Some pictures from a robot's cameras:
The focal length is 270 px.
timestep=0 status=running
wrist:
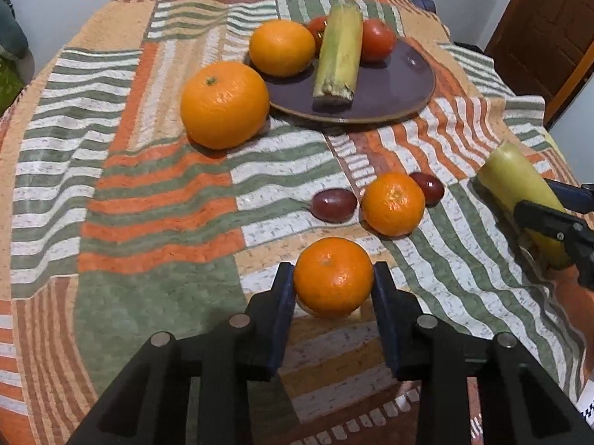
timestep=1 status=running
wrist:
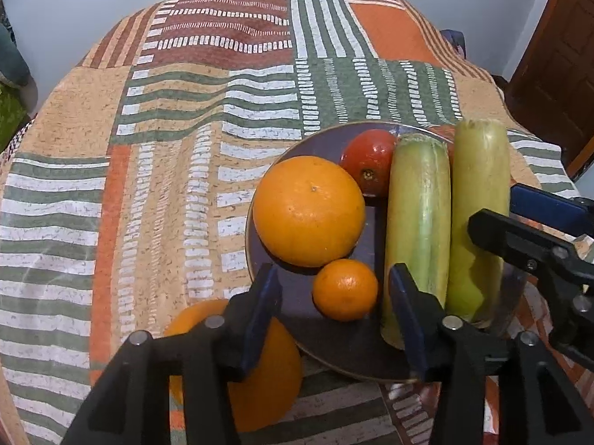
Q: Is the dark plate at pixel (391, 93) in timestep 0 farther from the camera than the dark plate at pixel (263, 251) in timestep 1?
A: yes
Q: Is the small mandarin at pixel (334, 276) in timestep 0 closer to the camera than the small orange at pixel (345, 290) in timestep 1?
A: yes
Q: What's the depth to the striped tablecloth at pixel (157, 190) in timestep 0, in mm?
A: approximately 159mm
